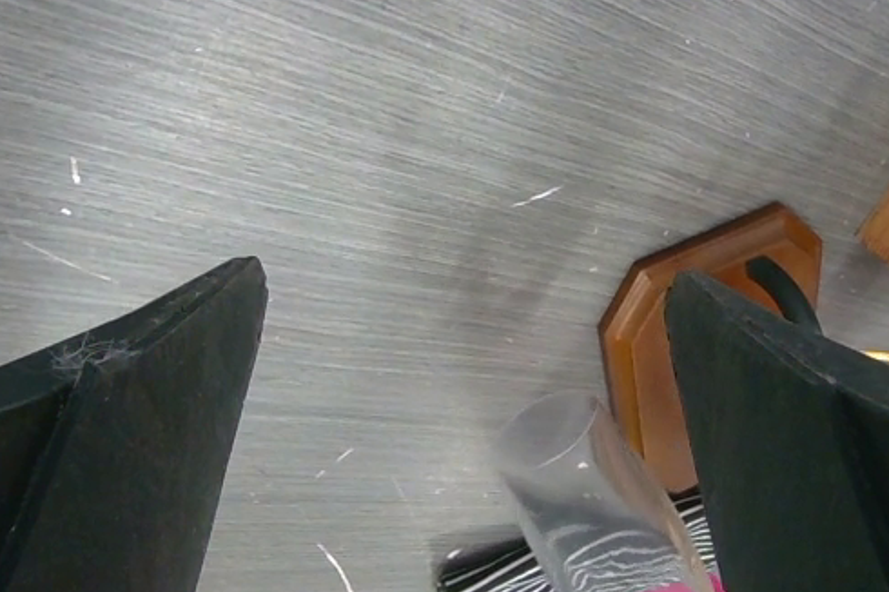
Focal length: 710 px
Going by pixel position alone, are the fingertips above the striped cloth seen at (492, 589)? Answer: Yes.
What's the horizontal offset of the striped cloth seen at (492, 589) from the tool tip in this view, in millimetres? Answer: 14 mm right or so.
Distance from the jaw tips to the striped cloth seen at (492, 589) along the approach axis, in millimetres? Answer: Roughly 13 mm.
